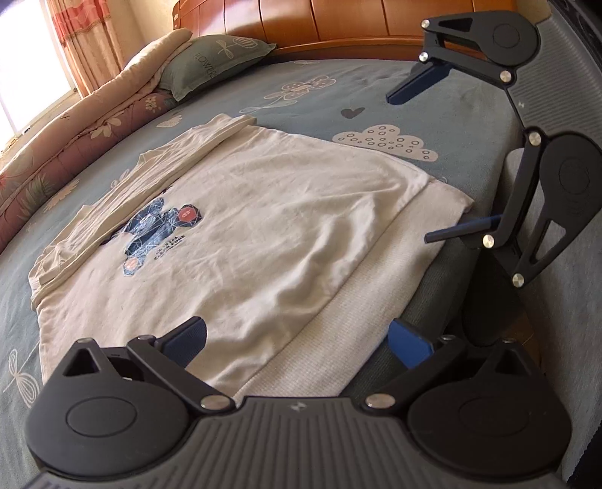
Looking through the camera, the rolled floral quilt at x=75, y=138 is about 68.1 cm away.
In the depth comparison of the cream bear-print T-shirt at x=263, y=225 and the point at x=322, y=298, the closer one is the point at x=322, y=298.
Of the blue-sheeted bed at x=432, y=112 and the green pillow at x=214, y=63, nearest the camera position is the blue-sheeted bed.
